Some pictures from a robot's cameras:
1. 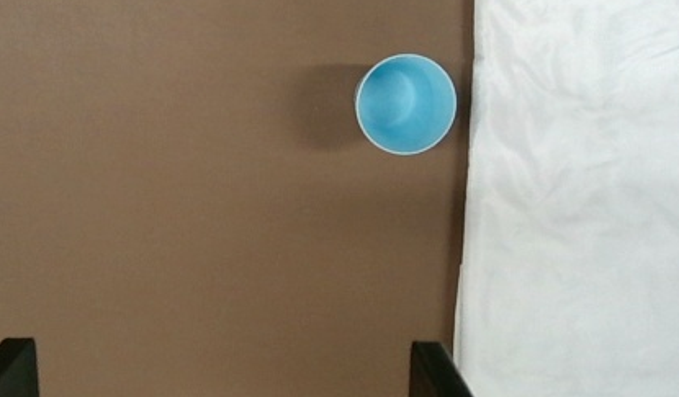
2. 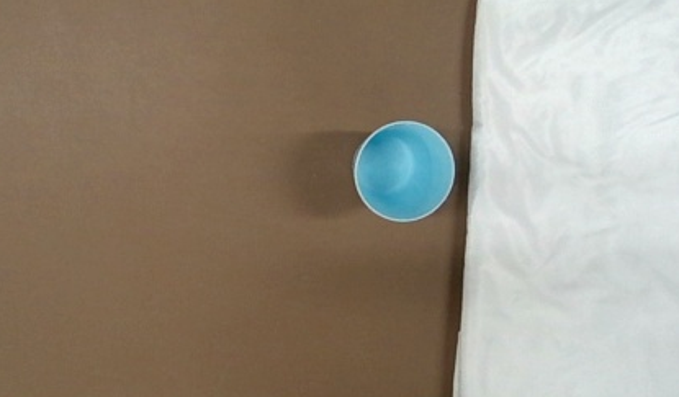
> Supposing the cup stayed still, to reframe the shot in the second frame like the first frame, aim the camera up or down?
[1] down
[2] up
[1]
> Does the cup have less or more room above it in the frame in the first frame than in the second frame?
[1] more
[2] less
[2]
